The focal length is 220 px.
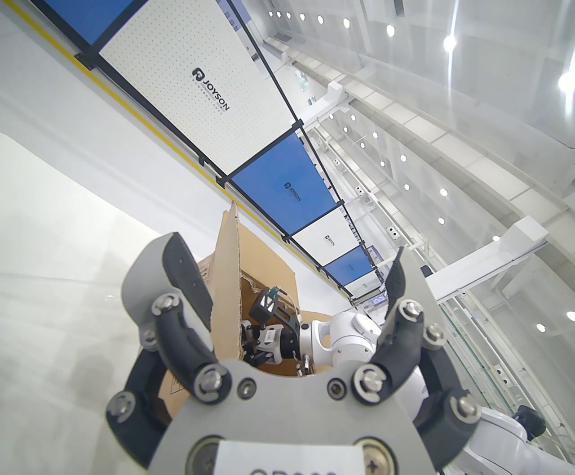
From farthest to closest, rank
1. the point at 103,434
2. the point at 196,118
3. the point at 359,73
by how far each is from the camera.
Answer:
the point at 359,73, the point at 196,118, the point at 103,434

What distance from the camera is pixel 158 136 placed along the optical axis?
1.808m

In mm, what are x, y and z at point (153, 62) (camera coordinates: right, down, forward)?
(-1069, -1340, 1541)

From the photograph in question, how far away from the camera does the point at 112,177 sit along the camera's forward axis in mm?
1177

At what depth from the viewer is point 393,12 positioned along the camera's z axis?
6.782 metres

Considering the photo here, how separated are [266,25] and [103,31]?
36.794 feet

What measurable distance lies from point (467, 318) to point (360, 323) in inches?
424.02

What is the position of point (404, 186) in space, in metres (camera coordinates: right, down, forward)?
(4.909, -2.243, 9.423)

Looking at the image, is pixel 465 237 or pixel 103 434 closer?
pixel 103 434

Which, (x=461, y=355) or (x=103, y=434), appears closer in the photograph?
(x=103, y=434)

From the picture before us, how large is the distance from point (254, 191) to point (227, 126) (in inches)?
32.13

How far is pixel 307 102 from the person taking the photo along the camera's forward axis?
9.810m

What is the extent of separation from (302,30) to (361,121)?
5087 mm

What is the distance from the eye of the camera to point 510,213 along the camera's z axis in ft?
19.273

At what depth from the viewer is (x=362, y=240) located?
13.265ft

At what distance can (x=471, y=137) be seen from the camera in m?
6.703

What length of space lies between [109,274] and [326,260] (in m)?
3.941

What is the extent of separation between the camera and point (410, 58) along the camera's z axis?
23.620 ft

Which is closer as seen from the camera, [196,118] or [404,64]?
[196,118]

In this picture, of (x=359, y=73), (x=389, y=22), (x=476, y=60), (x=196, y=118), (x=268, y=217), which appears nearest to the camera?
(x=196, y=118)

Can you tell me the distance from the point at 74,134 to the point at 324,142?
1019.5cm

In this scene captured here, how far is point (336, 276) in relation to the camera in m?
4.666

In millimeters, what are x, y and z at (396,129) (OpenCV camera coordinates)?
(4264, -4437, 8678)
